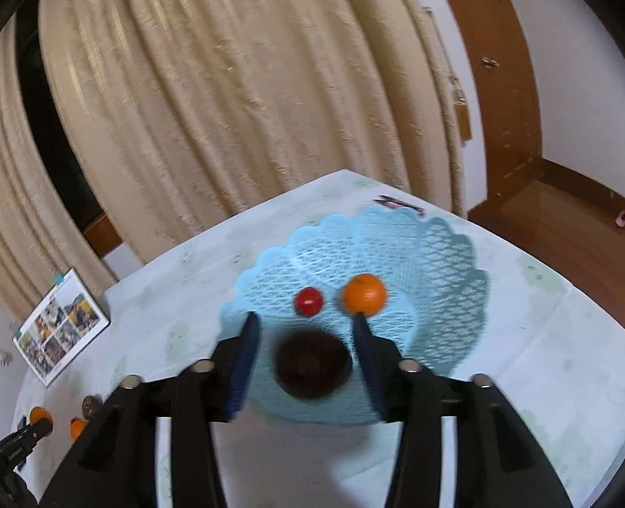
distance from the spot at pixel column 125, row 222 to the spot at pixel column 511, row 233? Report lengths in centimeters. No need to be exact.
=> approx. 180 centimeters
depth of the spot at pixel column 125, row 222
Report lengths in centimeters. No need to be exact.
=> approx. 57 centimeters
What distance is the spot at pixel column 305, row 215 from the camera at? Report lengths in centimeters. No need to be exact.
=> approx. 43 centimeters
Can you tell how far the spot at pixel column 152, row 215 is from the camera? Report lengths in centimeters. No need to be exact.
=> approx. 64 centimeters
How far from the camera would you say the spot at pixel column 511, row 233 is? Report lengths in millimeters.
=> approx. 1144 millimeters
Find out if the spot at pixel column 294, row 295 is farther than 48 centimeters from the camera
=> no
